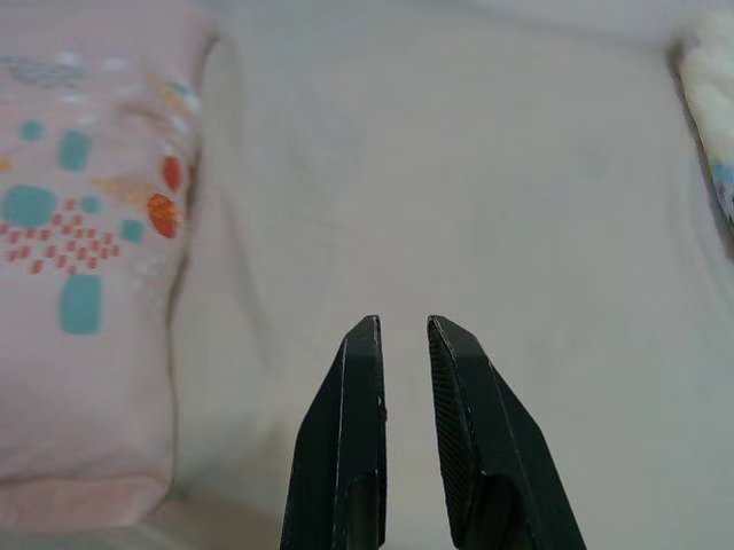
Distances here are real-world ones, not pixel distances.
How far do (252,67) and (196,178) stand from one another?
230 mm

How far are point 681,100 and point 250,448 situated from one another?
793 millimetres

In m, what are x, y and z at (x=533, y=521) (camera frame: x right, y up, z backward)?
(0.022, -0.034, -0.063)

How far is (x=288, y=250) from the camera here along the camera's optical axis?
45.7cm

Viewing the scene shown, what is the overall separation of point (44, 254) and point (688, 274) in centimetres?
58.1

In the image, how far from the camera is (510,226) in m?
0.510

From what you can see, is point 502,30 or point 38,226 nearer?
point 38,226

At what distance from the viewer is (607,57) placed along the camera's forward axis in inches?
31.24

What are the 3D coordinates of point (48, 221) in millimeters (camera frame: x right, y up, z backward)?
(-201, 32, -290)

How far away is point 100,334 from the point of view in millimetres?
287

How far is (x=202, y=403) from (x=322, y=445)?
0.325 metres

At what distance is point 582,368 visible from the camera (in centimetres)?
41.3

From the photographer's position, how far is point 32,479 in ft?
0.939

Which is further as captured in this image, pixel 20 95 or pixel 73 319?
pixel 20 95

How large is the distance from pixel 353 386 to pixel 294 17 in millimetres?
815

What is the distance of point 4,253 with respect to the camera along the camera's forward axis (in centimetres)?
27.2

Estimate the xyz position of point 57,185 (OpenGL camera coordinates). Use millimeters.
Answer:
(-202, 57, -301)

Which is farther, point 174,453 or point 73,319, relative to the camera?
point 174,453

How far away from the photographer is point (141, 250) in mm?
325

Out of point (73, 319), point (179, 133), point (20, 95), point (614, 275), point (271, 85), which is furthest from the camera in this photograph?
point (271, 85)

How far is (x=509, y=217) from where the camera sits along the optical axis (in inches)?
20.40

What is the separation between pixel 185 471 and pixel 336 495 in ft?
1.060

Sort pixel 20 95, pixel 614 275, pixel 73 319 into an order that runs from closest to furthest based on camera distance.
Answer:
1. pixel 73 319
2. pixel 20 95
3. pixel 614 275
